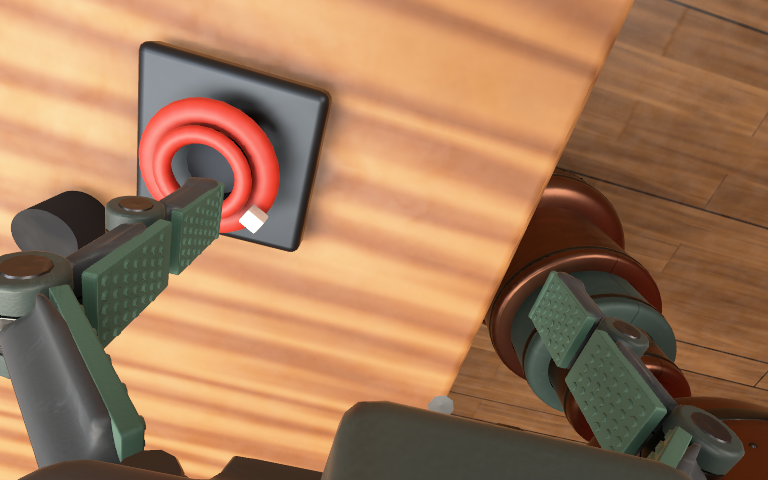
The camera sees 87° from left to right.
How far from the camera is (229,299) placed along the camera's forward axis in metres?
0.411

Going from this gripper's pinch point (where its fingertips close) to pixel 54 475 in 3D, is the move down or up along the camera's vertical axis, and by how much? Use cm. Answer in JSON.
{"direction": "down", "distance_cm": 1.8}

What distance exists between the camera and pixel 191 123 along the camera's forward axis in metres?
0.275

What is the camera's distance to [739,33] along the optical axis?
1.079 meters

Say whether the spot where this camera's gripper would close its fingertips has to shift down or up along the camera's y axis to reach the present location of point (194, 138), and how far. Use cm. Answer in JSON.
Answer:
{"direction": "up", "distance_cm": 7.2}

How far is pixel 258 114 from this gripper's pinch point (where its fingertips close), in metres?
0.191

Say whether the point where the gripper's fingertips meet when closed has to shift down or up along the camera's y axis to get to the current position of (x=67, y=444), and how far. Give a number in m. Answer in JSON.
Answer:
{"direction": "down", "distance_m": 0.027}

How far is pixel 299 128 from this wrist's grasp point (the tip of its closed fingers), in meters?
0.176

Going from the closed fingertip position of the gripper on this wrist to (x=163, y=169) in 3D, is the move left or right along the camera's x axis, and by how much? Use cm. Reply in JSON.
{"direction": "left", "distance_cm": 15.1}

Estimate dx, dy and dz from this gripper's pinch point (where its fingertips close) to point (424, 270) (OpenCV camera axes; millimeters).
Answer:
(38, 24, 221)

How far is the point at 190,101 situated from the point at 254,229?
94mm

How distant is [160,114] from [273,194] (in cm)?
8.9

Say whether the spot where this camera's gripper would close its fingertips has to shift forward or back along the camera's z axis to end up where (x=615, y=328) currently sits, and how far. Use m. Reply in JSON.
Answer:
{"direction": "back", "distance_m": 0.033}

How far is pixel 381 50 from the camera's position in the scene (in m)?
0.310

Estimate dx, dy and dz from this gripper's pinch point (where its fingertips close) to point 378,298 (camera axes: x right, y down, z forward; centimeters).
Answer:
(-0.7, 5.3, 23.6)

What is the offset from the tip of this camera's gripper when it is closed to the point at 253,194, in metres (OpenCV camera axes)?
(-0.096, -0.038, 0.123)

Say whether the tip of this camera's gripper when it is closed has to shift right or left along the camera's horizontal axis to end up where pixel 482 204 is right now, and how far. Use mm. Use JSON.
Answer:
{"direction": "right", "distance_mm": 87}

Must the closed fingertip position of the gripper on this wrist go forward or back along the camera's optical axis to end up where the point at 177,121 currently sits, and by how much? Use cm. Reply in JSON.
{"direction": "forward", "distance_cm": 10.0}

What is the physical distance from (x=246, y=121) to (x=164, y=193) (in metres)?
0.077

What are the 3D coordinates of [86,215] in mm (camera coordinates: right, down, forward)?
(-254, -21, 348)
